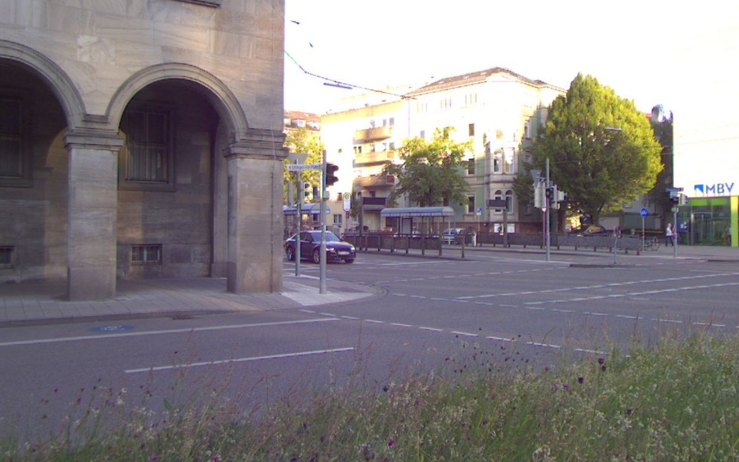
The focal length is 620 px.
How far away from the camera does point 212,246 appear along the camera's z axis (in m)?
17.7

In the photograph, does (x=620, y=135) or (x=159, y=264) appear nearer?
(x=159, y=264)

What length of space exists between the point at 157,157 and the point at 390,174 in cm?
5682

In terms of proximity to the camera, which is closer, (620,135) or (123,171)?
(123,171)

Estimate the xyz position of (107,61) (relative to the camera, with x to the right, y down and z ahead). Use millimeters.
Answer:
(-5622, -3492, 13012)

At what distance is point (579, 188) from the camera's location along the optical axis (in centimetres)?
5562

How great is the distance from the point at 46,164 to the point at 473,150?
176 ft

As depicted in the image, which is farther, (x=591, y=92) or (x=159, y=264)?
(x=591, y=92)

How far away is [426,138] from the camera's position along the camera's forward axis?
6392 cm

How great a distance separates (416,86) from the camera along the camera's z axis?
7091cm

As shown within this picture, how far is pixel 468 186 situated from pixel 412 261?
1596 inches

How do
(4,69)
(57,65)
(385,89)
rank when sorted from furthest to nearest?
(385,89) → (4,69) → (57,65)

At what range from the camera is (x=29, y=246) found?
15.3 metres

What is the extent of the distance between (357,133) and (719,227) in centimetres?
3948

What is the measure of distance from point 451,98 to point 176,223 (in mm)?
53654

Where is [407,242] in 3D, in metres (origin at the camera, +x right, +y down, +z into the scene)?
(2.04, 0.62, 33.77)

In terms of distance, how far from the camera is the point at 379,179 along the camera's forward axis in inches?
2878

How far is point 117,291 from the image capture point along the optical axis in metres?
13.6

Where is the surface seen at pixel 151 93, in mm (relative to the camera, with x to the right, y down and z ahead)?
(-6044, -3637, 16823)

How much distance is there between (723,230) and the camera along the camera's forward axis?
2088 inches

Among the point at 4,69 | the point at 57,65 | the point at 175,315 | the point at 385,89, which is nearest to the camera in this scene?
the point at 175,315

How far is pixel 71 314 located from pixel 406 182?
54077 mm

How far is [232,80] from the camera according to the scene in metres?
14.5
